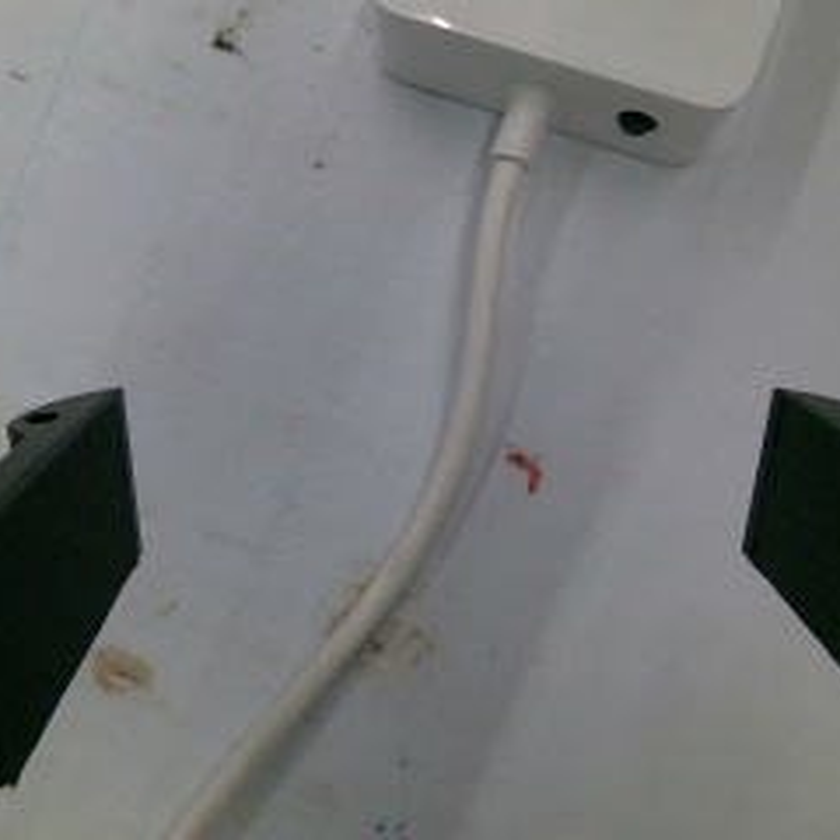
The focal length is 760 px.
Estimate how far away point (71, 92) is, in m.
0.20
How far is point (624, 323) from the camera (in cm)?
18.4
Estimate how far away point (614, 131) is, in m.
0.18
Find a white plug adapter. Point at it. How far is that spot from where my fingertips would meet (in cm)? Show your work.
Where the fingertips would meet: pixel (439, 470), depth ≈ 11.4 cm
White plug adapter: pixel (645, 64), depth ≈ 15.9 cm
Ahead = object depth - fingertip depth = 15.9 - 11.4 = 4.5 cm
Right of the fingertips ≈ 4.8 cm
Down from the fingertips ≈ -8.2 cm
Straight-line distance = sqrt(ahead^2 + right^2 + down^2) = sqrt(4.5^2 + 4.8^2 + (-8.2)^2) = 10.5 cm
